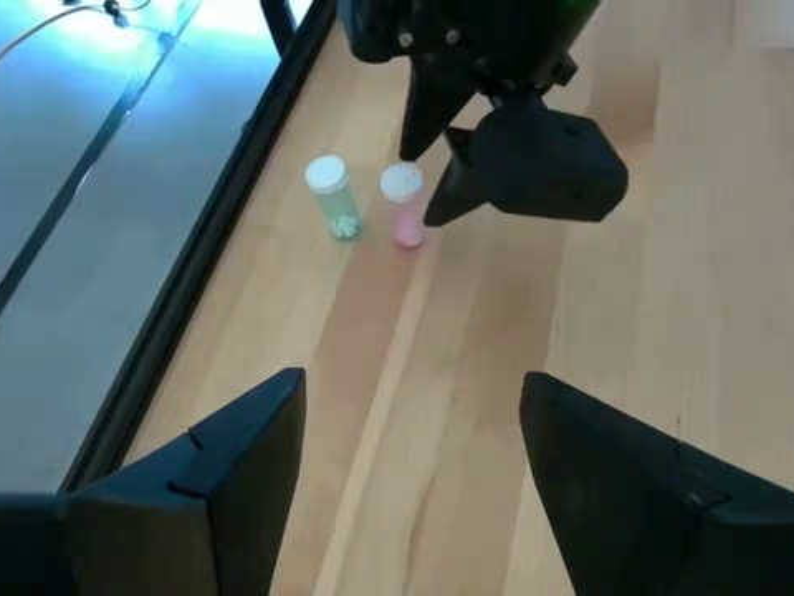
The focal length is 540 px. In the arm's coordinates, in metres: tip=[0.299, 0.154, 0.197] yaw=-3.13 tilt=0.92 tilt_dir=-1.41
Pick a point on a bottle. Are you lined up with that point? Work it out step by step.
Bottle: pixel (326, 171)
Spot straight below the gripper: (462, 542)
Offset right in the image ~ -0.065 m
Offset up in the image ~ 0.211 m
Image right, in the arm's axes = (cos(yaw), sin(yaw)) = (cos(-3.13), sin(-3.13)) = (-1.000, -0.012)
Image up, in the arm's axes = (-sin(yaw), cos(yaw)) = (0.012, -1.000)
Move = offset right * image right + offset up * image up = -0.065 * (-1.000, -0.012) + 0.211 * (0.012, -1.000) = (0.068, -0.210) m
Target = tip + move = (0.299, 0.154) + (0.068, -0.210) = (0.367, -0.056) m
Length of the move = sqrt(0.068**2 + (-0.210)**2) = 0.221 m
Lined up (within 0.02 m)? 0.221 >= 0.02, so no
